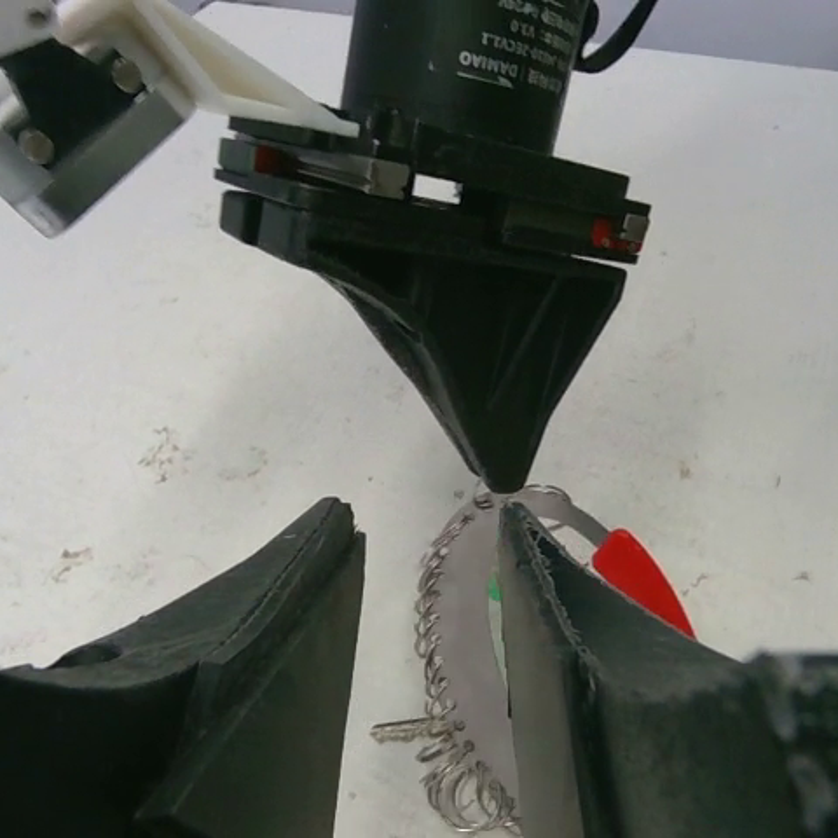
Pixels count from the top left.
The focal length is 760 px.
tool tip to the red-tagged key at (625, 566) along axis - 4.0 cm.
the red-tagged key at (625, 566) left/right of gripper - Right.
